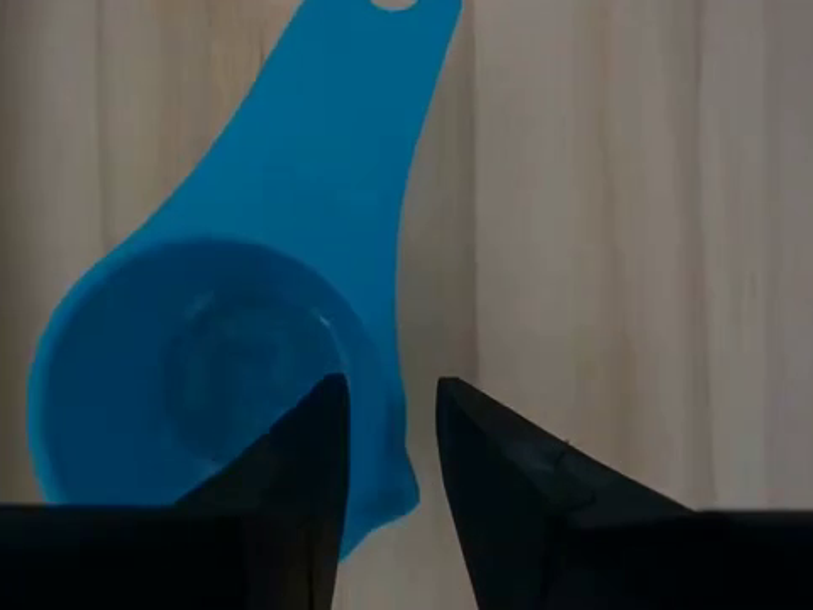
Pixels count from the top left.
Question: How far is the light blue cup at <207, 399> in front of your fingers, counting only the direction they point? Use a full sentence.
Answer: Ignoring sideways offset, the light blue cup at <207, 399> is ahead of the fingertips along the gripper's axis by 1.8 centimeters.

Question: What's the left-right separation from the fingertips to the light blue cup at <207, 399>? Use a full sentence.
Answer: The horizontal offset in the image from the tool tip to the light blue cup at <207, 399> is 4.5 centimeters to the left.

